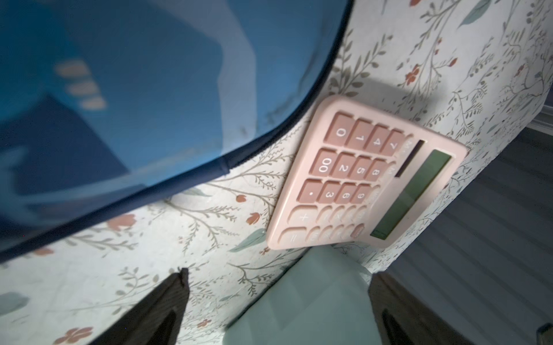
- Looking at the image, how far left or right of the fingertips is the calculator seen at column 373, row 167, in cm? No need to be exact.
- 7 centimetres right
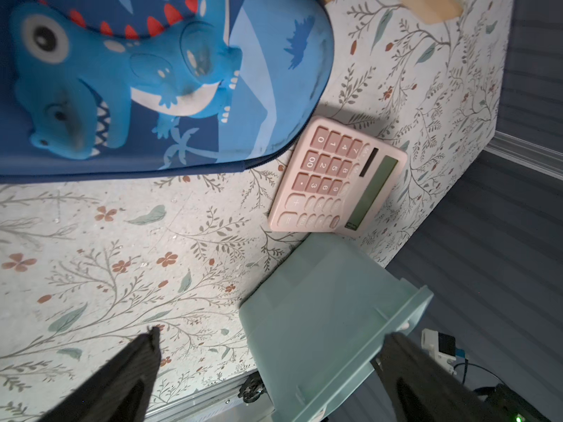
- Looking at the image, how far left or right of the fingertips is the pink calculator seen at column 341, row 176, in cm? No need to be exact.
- 8 centimetres right
